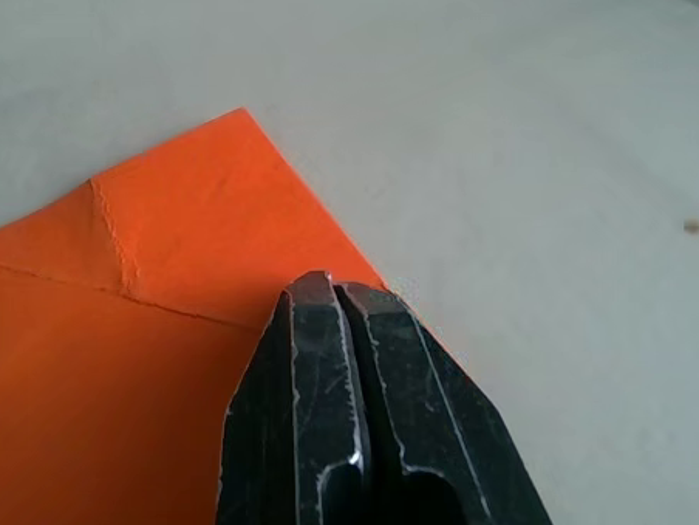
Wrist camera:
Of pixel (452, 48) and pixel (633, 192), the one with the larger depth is pixel (452, 48).
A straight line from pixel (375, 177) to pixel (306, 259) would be 2.8 cm long.
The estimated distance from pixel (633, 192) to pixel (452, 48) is 5.8 cm.
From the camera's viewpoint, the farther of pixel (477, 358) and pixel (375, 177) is pixel (375, 177).
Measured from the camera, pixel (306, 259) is 11.3 cm away.
